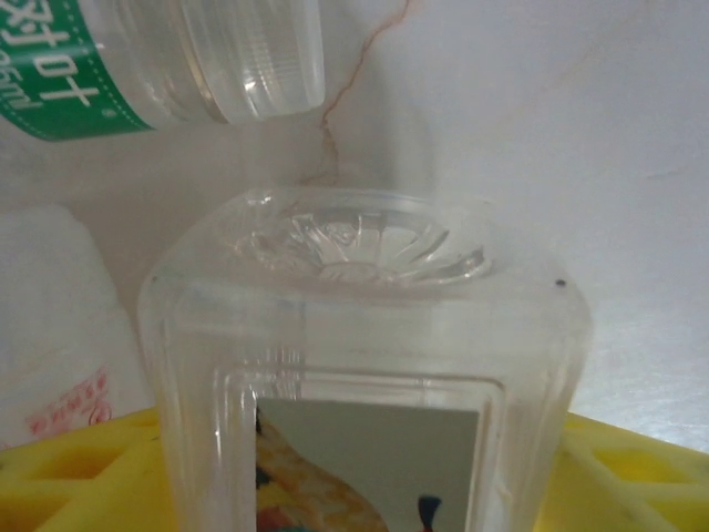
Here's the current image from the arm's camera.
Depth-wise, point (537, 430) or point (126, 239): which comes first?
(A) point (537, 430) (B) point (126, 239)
(A) point (537, 430)

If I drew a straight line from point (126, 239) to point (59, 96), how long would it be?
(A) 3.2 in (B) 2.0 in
(B) 2.0 in

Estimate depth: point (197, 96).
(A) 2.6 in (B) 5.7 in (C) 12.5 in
(A) 2.6 in

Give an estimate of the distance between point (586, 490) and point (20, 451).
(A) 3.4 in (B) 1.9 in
(A) 3.4 in

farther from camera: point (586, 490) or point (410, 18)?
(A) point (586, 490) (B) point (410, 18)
(B) point (410, 18)

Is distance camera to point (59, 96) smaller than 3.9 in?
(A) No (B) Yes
(B) Yes

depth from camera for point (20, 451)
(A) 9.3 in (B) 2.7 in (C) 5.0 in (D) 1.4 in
(B) 2.7 in

